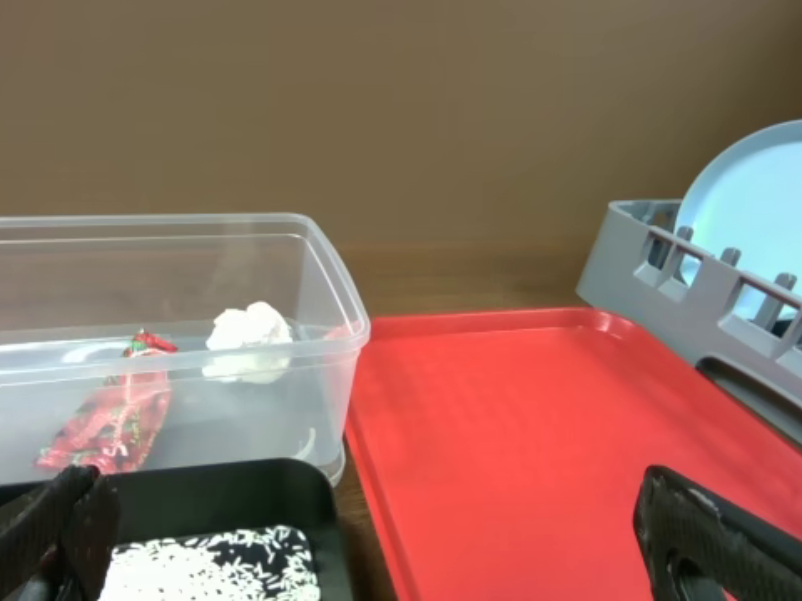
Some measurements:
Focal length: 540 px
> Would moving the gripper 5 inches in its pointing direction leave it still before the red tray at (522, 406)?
yes
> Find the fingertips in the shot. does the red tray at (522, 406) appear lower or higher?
higher
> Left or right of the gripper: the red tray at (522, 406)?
right
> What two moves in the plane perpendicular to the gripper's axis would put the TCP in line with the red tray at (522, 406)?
4.2 inches right and 6.8 inches down
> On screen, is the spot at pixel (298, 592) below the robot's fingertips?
yes
